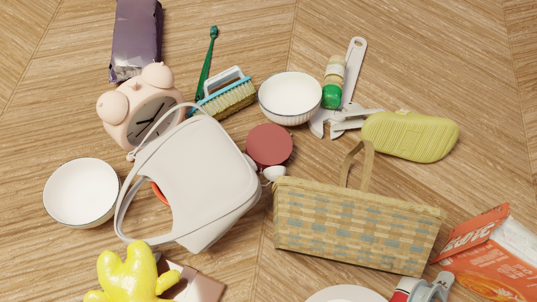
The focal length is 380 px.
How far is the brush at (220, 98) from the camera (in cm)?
72.3
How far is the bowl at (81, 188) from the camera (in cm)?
61.7
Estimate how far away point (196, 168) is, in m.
0.549
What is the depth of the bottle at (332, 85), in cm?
74.9
